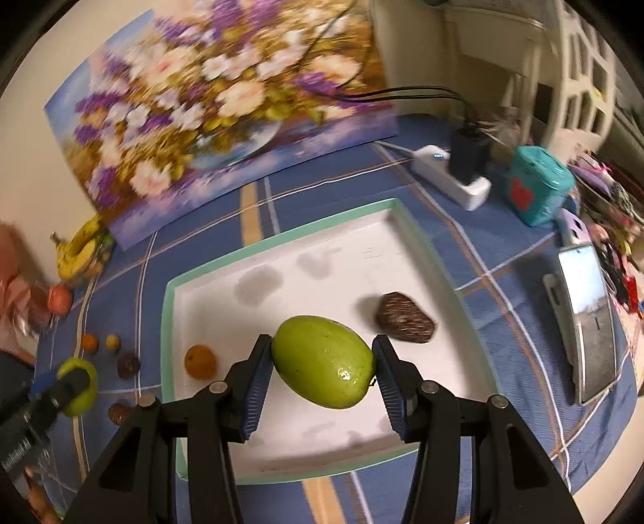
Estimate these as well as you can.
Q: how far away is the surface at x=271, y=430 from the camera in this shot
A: 18.7 centimeters
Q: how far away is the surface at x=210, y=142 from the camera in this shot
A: 32.2 centimeters
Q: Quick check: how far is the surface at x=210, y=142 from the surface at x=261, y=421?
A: 38.7 centimeters
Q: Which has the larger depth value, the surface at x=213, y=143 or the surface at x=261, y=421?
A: the surface at x=213, y=143
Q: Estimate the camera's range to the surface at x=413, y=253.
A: 24.6 centimeters
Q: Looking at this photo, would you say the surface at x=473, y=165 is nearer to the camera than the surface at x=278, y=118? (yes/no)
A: yes
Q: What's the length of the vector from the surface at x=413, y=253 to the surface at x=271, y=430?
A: 22.2 centimeters
